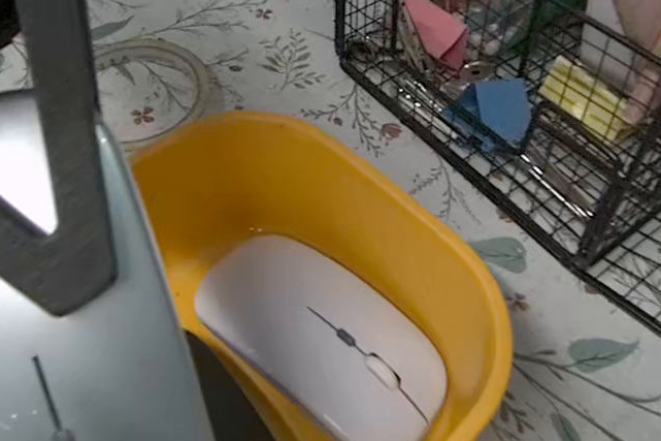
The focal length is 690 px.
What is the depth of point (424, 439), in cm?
26.3
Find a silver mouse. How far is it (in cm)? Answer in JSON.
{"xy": [60, 418], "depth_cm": 13.7}
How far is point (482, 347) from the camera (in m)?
0.243
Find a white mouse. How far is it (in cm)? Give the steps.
Position in the image: (281, 302)
Edges: (227, 255), (429, 426)
Size in pixels = sqrt((429 - 227)**2 + (426 - 255)**2) = 265 px
Physical size ~ 10.6 cm
Depth = focal length * physical size / size in pixels = 690 * 10.6 / 265 = 27.6 cm
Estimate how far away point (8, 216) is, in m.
0.124
